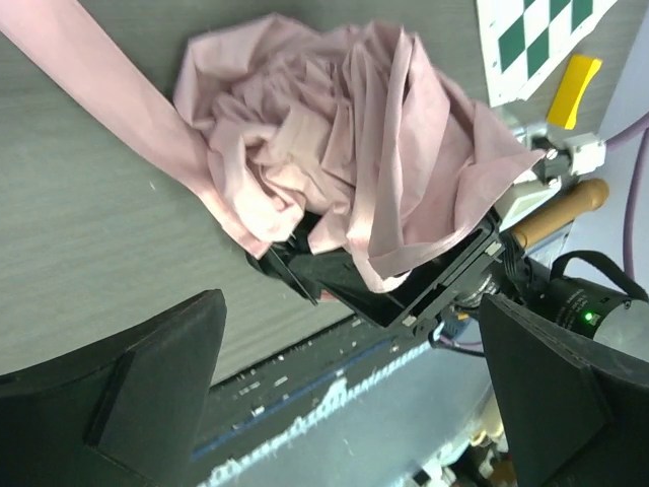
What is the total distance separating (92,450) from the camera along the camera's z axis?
7.8 centimetres

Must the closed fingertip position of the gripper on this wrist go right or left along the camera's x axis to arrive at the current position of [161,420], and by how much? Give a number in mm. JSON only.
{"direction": "left", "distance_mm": 46}

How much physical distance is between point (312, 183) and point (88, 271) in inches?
5.14

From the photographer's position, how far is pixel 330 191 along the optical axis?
21.9 cm

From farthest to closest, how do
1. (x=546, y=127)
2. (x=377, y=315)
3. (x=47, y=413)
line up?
1. (x=546, y=127)
2. (x=377, y=315)
3. (x=47, y=413)

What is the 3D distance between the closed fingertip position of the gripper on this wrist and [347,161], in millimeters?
79

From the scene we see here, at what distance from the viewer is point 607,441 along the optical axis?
0.069 m

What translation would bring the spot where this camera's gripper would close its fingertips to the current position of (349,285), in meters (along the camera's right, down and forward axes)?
(0.008, 0.008, 0.129)

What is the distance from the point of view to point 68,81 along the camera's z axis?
0.633ft

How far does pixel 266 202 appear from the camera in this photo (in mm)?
221

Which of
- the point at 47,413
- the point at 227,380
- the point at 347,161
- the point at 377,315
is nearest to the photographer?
the point at 47,413

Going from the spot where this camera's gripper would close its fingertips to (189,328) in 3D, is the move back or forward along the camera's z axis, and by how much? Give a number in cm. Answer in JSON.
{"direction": "back", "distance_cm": 3.0}

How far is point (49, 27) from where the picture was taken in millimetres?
178

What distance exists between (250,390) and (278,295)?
9.5cm

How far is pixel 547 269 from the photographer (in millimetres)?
311

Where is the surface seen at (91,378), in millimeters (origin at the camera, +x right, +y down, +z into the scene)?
(-40, 23, 78)

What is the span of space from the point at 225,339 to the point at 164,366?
23.5 centimetres

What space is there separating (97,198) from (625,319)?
0.965ft

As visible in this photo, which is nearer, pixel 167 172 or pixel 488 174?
pixel 488 174

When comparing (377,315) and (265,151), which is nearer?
(265,151)

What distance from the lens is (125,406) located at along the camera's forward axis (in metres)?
0.088

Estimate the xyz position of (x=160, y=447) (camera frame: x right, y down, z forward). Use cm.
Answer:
(-3.8, 4.7, 10.3)

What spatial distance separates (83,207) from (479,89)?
12.75 inches

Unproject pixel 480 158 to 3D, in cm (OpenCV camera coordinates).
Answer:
(6.7, -3.6, 18.4)

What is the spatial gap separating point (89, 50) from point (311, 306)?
0.249 meters

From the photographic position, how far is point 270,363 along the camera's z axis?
38.1 centimetres

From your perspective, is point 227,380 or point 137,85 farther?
point 227,380
